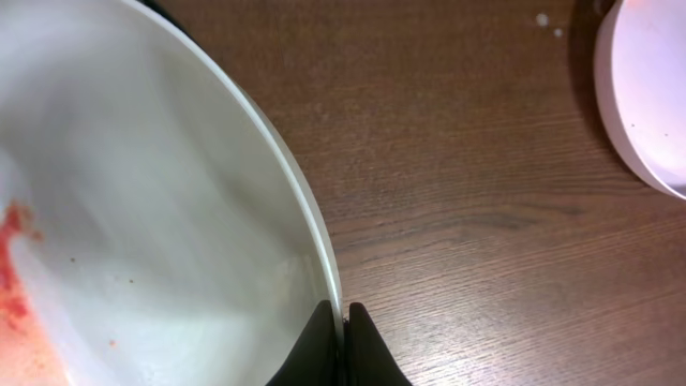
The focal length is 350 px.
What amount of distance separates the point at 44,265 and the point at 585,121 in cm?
32.3

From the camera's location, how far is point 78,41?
9.7cm

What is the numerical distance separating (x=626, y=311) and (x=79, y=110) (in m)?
0.340

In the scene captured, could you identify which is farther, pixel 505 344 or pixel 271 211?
pixel 505 344

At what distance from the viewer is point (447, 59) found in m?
0.223

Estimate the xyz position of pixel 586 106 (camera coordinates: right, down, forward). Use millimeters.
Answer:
(178, -62, 249)

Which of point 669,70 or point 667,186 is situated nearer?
point 667,186

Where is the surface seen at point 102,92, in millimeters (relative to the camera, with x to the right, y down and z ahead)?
(-71, -30, 103)

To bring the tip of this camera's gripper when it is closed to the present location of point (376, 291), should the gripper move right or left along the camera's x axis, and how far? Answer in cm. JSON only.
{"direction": "right", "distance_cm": 2.2}

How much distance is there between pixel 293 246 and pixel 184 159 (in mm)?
42

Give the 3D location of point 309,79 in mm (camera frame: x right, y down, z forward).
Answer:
(-18, -65, 201)

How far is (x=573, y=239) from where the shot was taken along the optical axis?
241mm

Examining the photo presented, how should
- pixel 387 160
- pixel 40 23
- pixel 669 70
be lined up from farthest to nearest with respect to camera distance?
pixel 669 70
pixel 387 160
pixel 40 23

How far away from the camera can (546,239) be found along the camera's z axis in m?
0.235

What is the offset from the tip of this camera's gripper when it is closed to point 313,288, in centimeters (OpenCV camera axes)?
(-0.8, -0.6, 0.8)

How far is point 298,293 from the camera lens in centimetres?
10.5

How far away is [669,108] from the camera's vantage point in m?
0.264

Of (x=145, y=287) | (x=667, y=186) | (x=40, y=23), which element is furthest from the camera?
(x=667, y=186)

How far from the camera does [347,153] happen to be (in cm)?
20.4

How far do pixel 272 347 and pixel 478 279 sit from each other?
154mm

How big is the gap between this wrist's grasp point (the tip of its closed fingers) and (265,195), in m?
0.040

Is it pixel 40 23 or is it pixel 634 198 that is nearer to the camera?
pixel 40 23

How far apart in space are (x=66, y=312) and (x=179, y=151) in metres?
0.093

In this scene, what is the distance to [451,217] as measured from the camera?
0.717 feet

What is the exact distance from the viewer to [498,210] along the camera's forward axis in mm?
227

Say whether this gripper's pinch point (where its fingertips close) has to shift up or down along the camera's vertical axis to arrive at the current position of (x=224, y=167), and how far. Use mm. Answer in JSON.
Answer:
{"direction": "up", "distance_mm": 42}
